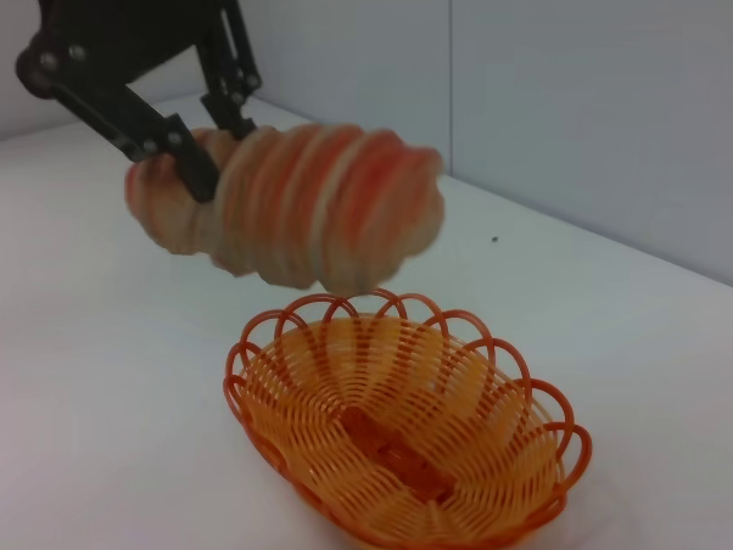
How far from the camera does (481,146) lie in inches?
24.55

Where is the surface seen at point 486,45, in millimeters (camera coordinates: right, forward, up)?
(93, 577, 179)

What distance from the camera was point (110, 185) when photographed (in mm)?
709

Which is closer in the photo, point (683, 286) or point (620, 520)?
point (620, 520)

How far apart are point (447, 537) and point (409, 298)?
0.199 meters

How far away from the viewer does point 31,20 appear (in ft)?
2.676

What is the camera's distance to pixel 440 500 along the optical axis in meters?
0.328

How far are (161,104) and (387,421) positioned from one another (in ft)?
2.317

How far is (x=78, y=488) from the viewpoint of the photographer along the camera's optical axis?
1.175 feet

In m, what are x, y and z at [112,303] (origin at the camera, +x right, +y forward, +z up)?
(-0.175, 0.510, -0.020)

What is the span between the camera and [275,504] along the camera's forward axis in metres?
0.340

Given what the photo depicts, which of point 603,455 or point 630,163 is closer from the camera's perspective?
point 603,455

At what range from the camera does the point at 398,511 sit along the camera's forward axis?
1.063 ft

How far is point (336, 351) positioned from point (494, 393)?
0.089 meters

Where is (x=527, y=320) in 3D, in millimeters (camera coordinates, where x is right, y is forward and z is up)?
(100, 456, -28)

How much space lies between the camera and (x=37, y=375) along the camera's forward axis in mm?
441

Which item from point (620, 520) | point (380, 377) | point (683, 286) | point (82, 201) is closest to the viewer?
point (620, 520)

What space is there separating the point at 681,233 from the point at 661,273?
0.030 meters

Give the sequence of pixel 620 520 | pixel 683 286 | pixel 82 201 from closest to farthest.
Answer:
pixel 620 520, pixel 683 286, pixel 82 201

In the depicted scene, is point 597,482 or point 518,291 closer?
point 597,482

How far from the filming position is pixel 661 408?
378 mm

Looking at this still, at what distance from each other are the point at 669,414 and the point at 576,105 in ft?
0.807

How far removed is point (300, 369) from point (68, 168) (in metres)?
0.480
